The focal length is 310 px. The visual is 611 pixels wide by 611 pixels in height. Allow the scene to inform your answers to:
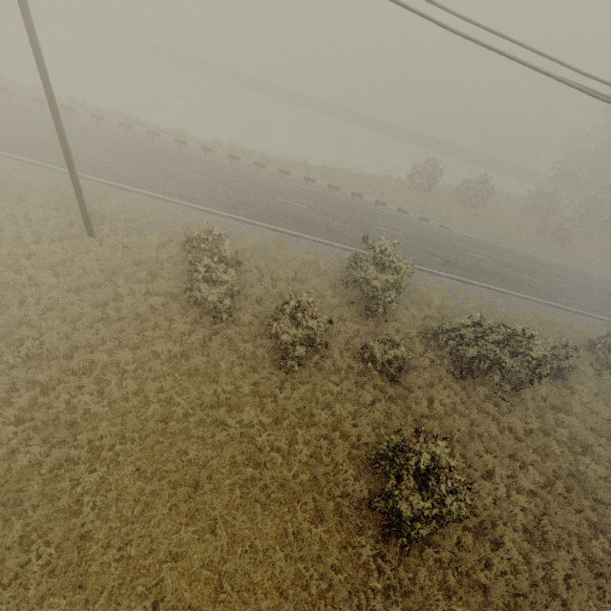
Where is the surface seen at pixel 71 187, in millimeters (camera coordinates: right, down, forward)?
(-12982, -6531, 16922)

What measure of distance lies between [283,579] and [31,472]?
7201 mm

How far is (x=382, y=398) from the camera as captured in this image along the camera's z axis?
40.9ft

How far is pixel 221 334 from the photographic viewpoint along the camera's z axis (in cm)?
1253

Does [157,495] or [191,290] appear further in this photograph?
[191,290]

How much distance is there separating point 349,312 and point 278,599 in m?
10.6

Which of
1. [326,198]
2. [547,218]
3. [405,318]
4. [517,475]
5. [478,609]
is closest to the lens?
[478,609]

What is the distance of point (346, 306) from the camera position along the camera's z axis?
16078 millimetres

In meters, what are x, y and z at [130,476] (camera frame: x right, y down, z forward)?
(-4.93, 4.82, 8.59)

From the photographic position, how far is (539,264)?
2538 centimetres

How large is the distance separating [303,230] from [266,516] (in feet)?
50.7

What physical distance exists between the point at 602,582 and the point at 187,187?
25.5m

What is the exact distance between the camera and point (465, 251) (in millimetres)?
23438

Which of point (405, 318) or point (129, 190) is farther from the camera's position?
point (129, 190)

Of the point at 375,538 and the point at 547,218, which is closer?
the point at 375,538

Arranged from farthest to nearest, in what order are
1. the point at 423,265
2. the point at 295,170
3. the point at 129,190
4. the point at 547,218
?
the point at 547,218, the point at 295,170, the point at 423,265, the point at 129,190

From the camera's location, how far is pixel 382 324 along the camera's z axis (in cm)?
1523

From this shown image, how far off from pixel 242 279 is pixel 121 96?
29.2m

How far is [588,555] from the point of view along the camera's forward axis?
1011cm

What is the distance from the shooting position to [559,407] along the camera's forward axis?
14594 mm

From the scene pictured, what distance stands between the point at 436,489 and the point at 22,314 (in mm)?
14286
